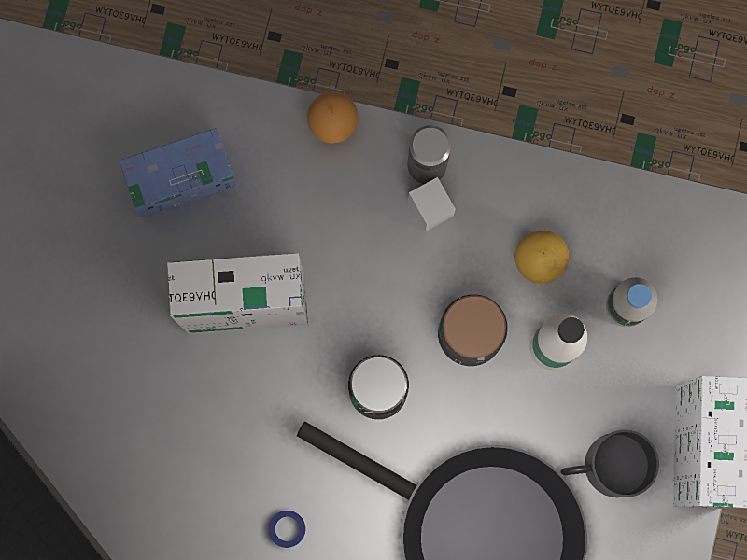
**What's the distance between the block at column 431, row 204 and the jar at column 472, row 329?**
Around 0.6 feet.

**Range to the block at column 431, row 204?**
It's 7.6 feet away.

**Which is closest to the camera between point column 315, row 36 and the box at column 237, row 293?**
The box at column 237, row 293 is closer to the camera.

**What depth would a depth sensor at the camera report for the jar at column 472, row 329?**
It's roughly 7.4 feet from the lens.

